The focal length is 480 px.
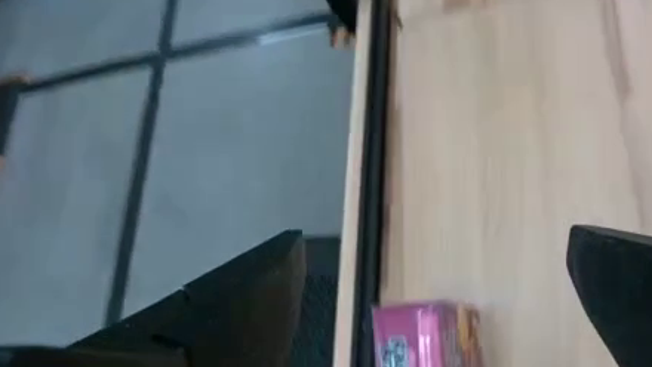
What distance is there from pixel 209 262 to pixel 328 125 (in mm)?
546

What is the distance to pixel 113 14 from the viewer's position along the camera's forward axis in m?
1.943

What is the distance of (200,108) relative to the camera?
1718 mm

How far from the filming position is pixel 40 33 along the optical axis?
6.940ft

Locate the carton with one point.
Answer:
(426, 363)

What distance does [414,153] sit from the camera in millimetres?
467

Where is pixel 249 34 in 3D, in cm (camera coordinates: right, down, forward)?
(-26.0, -52.1, 170.5)

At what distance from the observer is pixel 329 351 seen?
0.738 meters

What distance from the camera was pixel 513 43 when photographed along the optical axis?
1.480ft

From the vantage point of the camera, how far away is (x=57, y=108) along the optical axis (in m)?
2.068

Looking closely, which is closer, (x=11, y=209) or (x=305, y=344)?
(x=305, y=344)

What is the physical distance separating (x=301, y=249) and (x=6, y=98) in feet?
8.400

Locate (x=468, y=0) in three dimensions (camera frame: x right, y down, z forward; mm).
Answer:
(165, -211, 528)

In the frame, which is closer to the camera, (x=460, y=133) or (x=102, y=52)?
(x=460, y=133)

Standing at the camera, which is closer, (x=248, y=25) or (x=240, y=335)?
(x=240, y=335)

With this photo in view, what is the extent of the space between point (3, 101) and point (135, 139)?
849 millimetres

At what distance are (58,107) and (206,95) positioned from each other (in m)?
0.742

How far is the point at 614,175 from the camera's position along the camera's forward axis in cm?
37.4
